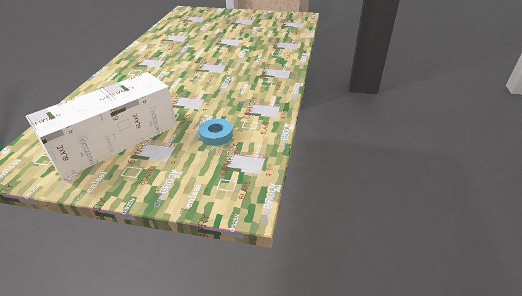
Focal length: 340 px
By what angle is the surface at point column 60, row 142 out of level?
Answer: 90 degrees.
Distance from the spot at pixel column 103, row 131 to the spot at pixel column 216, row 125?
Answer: 21.5 centimeters.
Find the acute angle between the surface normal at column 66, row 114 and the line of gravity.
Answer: 0 degrees.
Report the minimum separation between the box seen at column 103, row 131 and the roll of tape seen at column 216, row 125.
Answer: 6.2 centimeters.
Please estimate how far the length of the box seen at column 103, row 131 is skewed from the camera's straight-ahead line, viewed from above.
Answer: 48 degrees.
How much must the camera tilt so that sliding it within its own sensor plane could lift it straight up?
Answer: 40 degrees.
